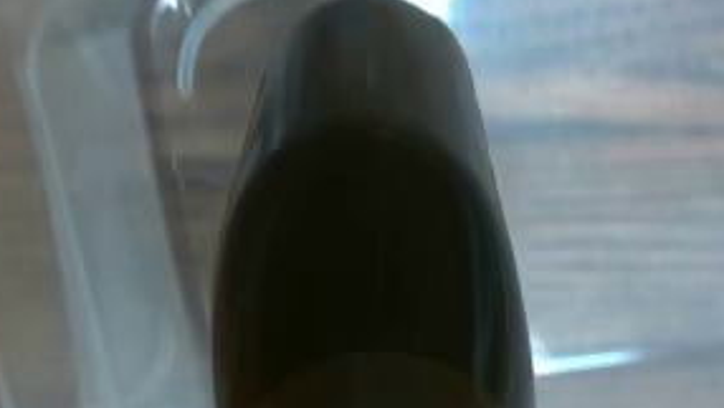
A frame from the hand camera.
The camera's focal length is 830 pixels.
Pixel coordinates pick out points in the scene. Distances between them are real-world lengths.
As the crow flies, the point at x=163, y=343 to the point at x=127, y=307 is 0.5 in.
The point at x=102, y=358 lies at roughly 8.1 in from the camera.
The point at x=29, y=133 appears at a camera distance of 7.4 in.
